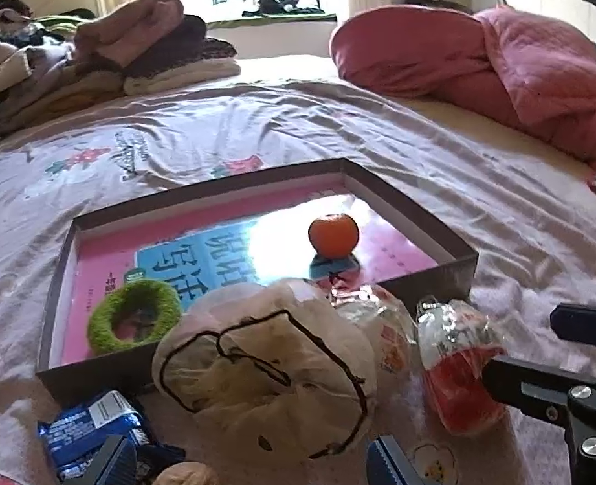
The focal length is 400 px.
Which is the closer of the two, the white drawstring bag @ column 267, row 372 or the pink quilt @ column 552, row 79?
The white drawstring bag.
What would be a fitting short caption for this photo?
Assorted small items and a shallow box on a bed
I'm trying to figure out if the shallow grey box @ column 452, row 264 or point column 80, row 48 is closer to the camera. Which?
The shallow grey box @ column 452, row 264.
Determine the distance from point column 80, row 48 to the white drawstring bag @ column 267, row 372. Roughly is fine.
1.37m.
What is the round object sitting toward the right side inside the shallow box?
It is a small orange citrus fruit, like a mandarin.
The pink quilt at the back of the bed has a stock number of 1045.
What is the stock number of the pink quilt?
1045
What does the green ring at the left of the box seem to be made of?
Fuzzy yarn or fabric
